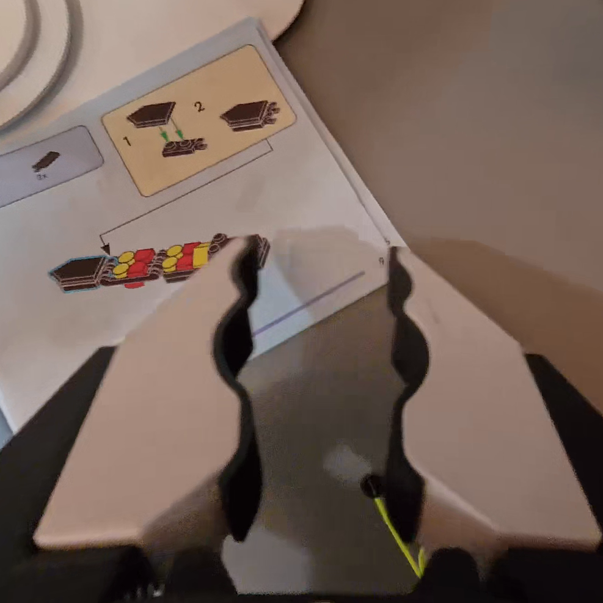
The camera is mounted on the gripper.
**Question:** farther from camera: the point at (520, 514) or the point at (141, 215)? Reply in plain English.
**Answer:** The point at (141, 215) is deeper.

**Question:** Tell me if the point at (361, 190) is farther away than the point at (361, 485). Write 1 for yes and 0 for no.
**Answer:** 1

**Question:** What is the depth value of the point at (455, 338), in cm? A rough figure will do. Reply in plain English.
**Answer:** Close to 10 centimetres.

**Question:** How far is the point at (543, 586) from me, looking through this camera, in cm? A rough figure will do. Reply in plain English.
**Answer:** 6 centimetres from the camera.

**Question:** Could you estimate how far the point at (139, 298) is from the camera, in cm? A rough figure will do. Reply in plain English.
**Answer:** 16 centimetres, roughly.

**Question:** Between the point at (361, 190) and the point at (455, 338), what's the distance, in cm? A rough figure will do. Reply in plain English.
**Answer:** Close to 8 centimetres.

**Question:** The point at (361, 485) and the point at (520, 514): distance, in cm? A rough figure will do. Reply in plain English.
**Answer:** 8 centimetres or so.

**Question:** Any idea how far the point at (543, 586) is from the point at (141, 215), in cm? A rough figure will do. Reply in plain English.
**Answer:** They're about 15 centimetres apart.

